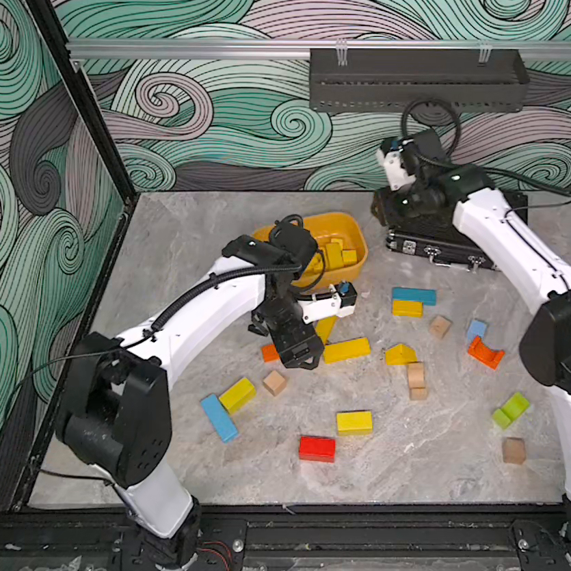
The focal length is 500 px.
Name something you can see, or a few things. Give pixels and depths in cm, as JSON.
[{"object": "yellow block near red", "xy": [351, 423], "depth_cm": 85.5}, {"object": "green arch block", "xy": [517, 405], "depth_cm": 86.9}]
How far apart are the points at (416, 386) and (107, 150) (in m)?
0.860
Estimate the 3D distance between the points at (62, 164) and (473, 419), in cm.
92.9
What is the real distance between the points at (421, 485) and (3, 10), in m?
1.050
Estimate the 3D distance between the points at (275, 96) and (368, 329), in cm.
53.1
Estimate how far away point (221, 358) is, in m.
0.955
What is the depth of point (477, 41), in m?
0.967
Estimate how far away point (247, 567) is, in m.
0.741
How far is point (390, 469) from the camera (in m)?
0.825
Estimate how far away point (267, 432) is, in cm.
86.7
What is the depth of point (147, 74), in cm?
103.0
